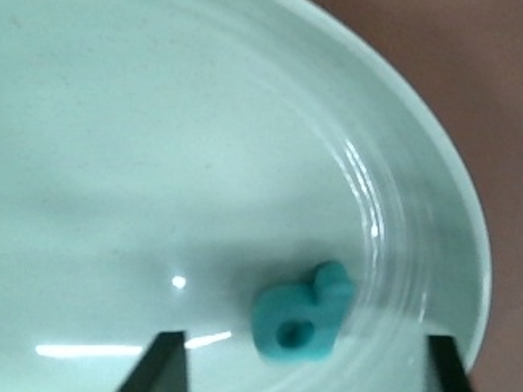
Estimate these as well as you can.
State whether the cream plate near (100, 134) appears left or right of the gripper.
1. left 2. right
1

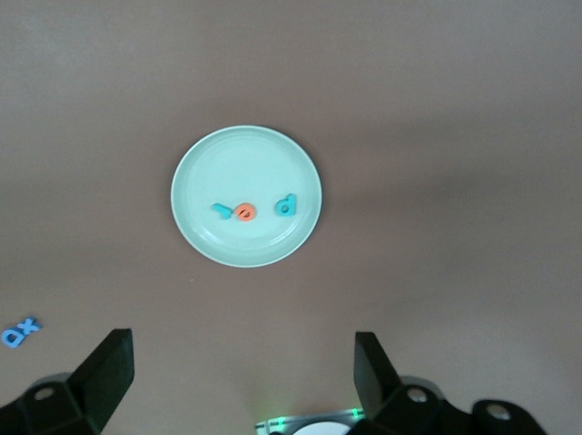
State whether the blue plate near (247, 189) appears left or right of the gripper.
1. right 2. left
2

